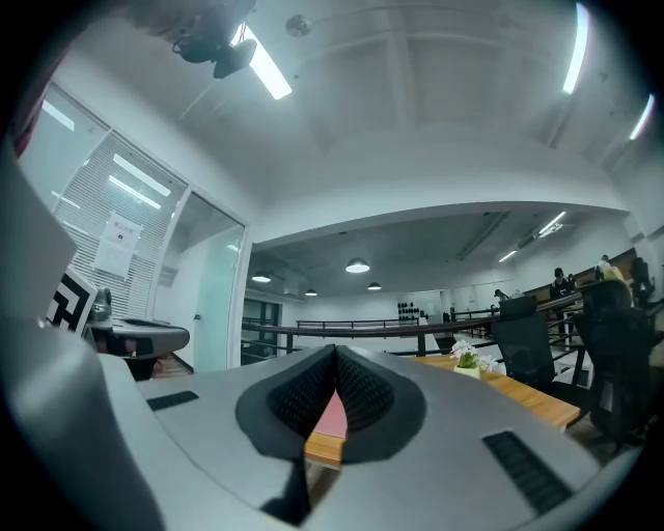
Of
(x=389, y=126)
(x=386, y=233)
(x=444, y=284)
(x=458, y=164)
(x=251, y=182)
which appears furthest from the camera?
(x=444, y=284)

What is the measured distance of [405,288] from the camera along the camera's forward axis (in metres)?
6.092

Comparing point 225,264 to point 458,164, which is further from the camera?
point 225,264

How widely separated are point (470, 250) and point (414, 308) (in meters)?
3.235

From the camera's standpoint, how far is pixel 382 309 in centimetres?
651.3

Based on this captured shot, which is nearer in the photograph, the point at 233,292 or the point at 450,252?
the point at 233,292

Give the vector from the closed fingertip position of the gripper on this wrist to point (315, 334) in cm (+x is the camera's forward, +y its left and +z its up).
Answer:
(152.9, 21.5, -67.5)

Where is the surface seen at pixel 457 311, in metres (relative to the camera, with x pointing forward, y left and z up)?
(5.489, -5.042, -1.820)

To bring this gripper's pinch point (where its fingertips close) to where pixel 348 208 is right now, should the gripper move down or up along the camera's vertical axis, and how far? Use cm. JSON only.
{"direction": "up", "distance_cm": 80.1}

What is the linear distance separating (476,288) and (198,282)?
8873 mm

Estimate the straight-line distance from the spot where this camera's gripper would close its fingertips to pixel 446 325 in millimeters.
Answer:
1591

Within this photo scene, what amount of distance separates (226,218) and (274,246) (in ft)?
2.758

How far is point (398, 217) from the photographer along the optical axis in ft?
5.716

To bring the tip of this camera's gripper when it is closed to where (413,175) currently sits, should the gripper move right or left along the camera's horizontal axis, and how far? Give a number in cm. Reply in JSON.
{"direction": "right", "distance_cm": 98.5}

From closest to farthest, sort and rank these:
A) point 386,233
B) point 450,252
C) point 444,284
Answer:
point 386,233, point 450,252, point 444,284

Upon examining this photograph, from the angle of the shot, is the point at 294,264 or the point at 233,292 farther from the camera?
the point at 294,264

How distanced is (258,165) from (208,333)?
9.837 feet

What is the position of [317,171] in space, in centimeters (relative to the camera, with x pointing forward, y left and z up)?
(230.6, 29.5, 156.9)

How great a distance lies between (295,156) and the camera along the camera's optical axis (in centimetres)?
239.5

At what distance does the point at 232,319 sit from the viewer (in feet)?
5.911

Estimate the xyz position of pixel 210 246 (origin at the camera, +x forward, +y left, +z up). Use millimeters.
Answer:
(2387, 2286, 396)

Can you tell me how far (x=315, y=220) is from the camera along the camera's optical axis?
203.6cm

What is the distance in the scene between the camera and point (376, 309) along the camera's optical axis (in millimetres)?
6591

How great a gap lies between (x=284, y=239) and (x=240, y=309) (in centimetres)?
119.0

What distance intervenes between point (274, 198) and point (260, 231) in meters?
0.659

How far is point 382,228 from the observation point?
3907 millimetres

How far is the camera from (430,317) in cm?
595.1
